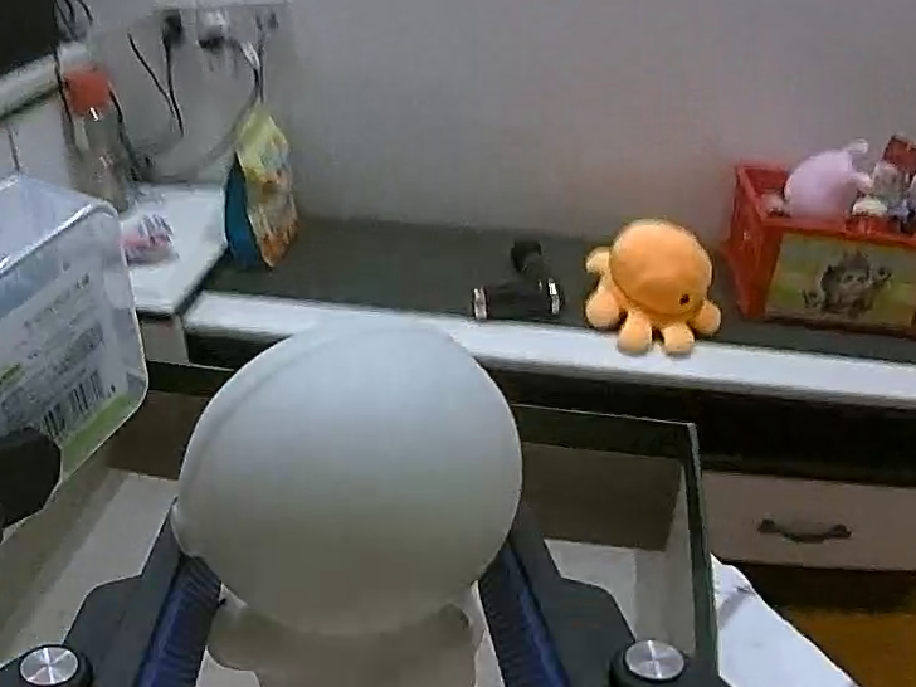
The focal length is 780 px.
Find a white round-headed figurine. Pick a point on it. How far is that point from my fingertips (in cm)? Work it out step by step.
Where the fingertips would meet: at (350, 540), depth ≈ 12.9 cm
White round-headed figurine: at (349, 482), depth ≈ 8.8 cm
Ahead = object depth - fingertip depth = 8.8 - 12.9 = -4.1 cm
Right of the fingertips ≈ 0.0 cm
Down from the fingertips ≈ -1.9 cm
Total distance = √(ahead² + right² + down²) = √((-4.1)² + 0.0² + (-1.9)²) = 4.5 cm
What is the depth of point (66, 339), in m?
0.145
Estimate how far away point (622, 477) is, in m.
0.314
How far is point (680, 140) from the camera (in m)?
1.112
